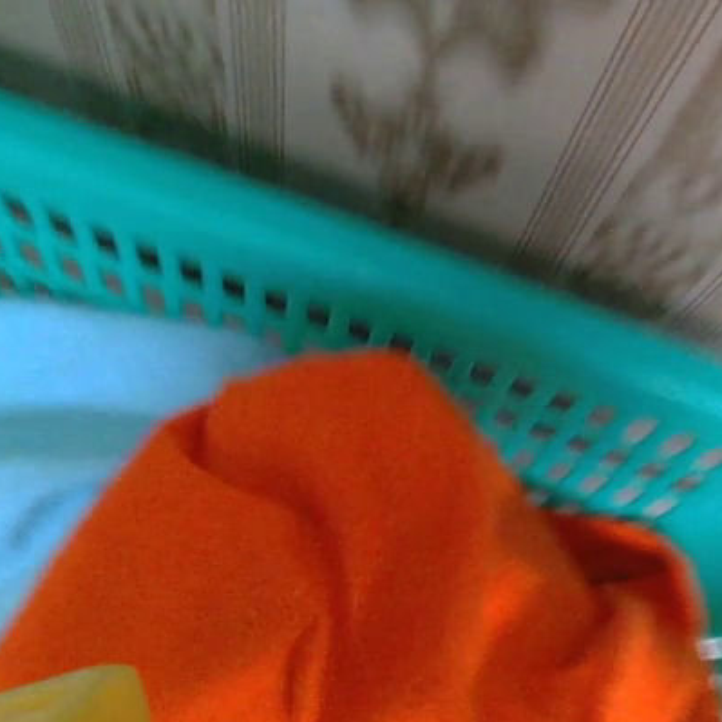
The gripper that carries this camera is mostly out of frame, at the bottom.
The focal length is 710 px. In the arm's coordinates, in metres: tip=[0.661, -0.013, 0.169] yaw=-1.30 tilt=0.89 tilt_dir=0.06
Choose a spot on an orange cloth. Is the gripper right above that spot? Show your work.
Orange cloth: pixel (377, 650)
Where the gripper would land: (423, 703)
Offset right in the image ≈ -0.007 m
Offset up in the image ≈ 0.009 m
Image right, in the arm's axes = (cos(yaw), sin(yaw)) = (cos(-1.30), sin(-1.30)) = (0.267, -0.964)
Image up, in the arm's axes = (-sin(yaw), cos(yaw)) = (0.964, 0.267)
Move = offset right × image right + offset up × image up = -0.007 × (0.267, -0.964) + 0.009 × (0.964, 0.267) = (0.007, 0.009) m
Target = tip + move = (0.661, -0.013) + (0.007, 0.009) = (0.668, -0.004) m
Distance to move = √(0.007² + 0.009²) = 0.011 m
Lined up (within 0.02 m)? 0.011 < 0.02, so yes
